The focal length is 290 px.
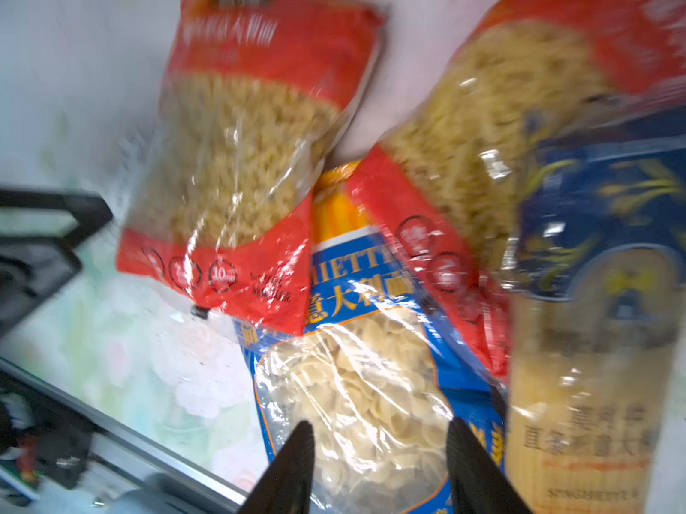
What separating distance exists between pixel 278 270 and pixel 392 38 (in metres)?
0.18

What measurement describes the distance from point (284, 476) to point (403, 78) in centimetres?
23.2

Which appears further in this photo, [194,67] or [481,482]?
[194,67]

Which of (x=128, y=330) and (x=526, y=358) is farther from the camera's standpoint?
(x=128, y=330)

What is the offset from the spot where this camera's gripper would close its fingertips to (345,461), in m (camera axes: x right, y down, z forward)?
(-0.008, 0.073, 0.096)

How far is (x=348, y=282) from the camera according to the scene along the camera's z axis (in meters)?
0.18

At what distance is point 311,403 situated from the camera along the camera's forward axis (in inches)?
7.57

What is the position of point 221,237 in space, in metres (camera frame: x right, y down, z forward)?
(-0.077, -0.011, 0.199)

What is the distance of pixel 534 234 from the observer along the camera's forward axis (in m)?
0.12

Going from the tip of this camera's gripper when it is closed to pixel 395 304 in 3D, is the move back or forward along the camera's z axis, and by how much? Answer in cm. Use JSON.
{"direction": "forward", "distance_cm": 7.7}

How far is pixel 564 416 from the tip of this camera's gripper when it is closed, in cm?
9.3

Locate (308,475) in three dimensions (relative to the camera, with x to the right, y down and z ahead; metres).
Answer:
(-0.010, 0.062, 0.087)

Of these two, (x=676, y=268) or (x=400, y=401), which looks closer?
(x=676, y=268)

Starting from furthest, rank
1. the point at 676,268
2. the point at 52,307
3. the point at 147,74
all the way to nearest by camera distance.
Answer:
the point at 52,307 > the point at 147,74 > the point at 676,268

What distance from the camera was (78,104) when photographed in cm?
31.3

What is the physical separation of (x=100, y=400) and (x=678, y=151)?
0.47 metres

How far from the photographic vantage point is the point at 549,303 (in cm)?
11.6

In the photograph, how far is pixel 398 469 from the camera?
17.9 cm

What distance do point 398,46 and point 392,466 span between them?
0.897 ft

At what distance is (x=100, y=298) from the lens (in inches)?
12.39

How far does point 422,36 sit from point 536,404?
0.760ft

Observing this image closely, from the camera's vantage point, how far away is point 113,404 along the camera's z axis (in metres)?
0.32

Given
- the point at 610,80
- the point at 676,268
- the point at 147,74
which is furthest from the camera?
the point at 147,74

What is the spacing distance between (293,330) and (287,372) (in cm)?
3.1

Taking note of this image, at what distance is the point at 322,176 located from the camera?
0.634ft

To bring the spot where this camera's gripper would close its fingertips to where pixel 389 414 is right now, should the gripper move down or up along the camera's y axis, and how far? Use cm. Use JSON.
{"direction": "down", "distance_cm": 4.0}

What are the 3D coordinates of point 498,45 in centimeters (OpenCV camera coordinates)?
(8.1, -10.2, 14.4)
